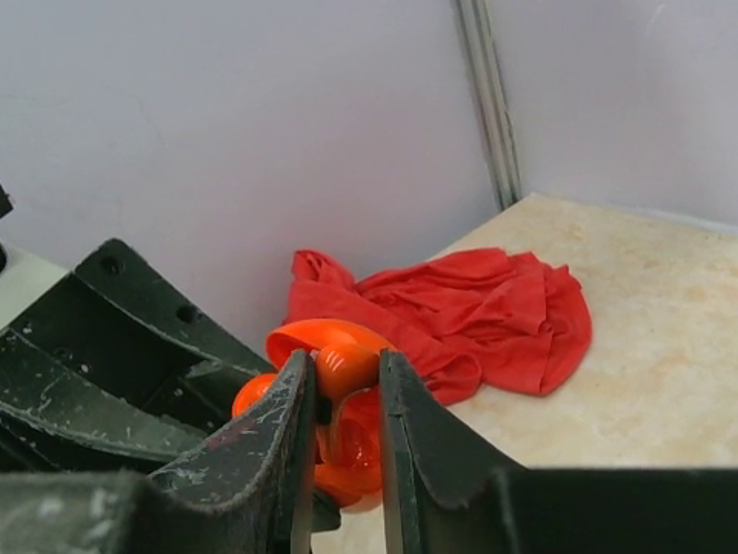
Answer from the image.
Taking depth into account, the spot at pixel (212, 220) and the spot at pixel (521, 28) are 47.1 cm apart.
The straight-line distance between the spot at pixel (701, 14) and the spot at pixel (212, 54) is 50.8 cm.
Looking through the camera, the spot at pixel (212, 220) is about 70.8 cm away.
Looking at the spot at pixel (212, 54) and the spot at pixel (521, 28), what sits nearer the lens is the spot at pixel (212, 54).
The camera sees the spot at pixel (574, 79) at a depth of 76.3 cm.
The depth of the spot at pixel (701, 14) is 59.5 cm.
